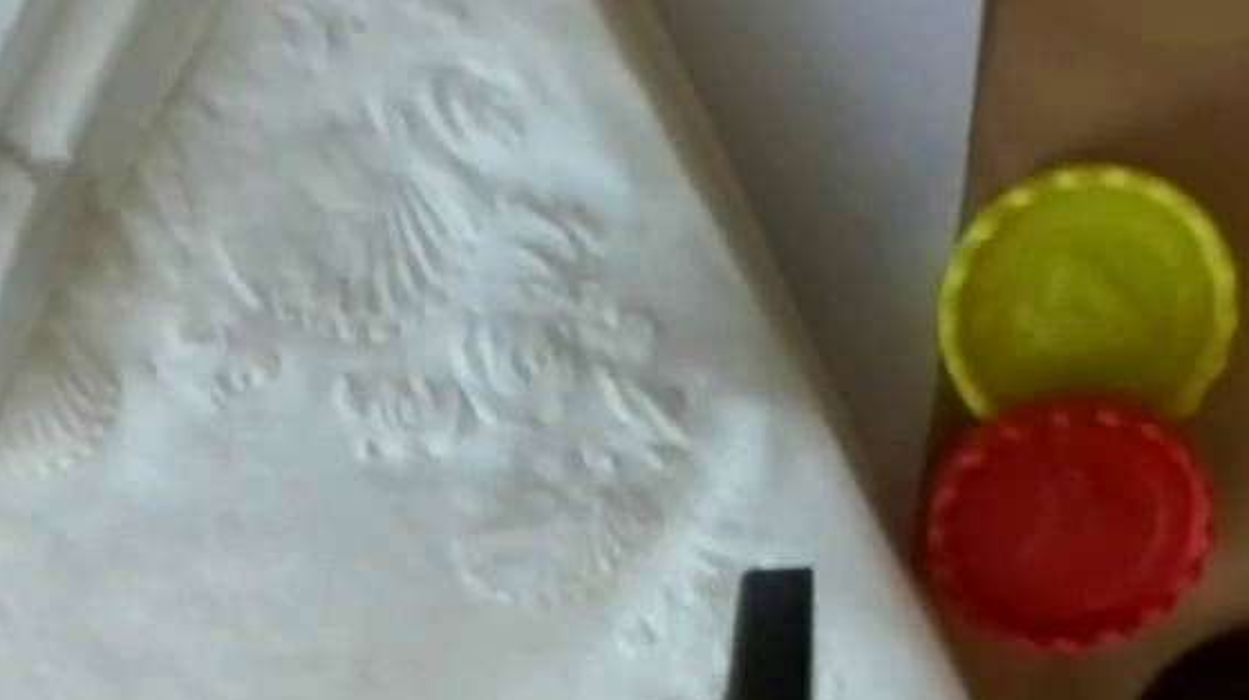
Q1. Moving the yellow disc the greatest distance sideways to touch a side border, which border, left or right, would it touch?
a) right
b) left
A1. b) left

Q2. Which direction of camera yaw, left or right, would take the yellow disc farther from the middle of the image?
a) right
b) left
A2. b) left

